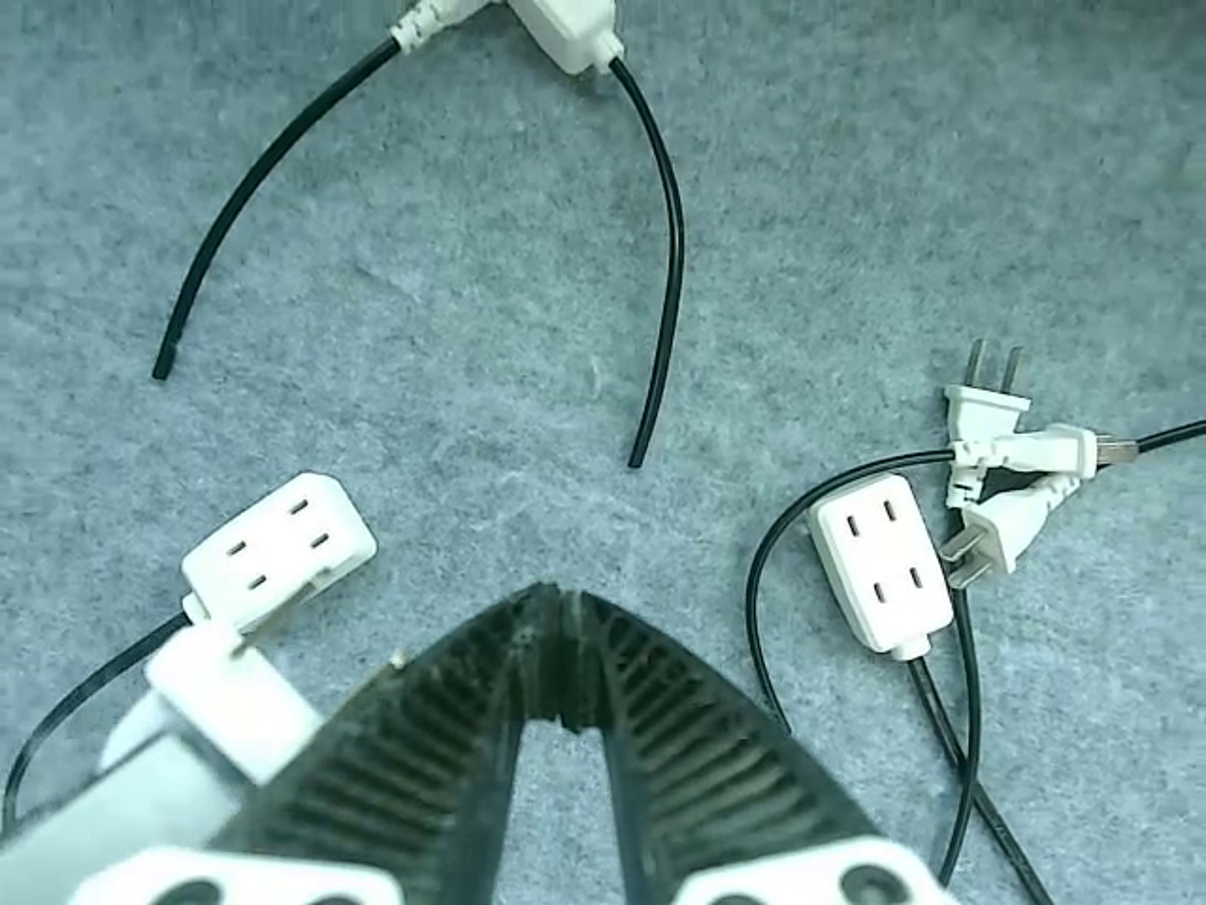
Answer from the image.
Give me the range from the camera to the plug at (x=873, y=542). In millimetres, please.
254
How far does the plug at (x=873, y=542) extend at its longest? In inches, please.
2.3
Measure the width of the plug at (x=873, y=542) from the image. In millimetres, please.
32
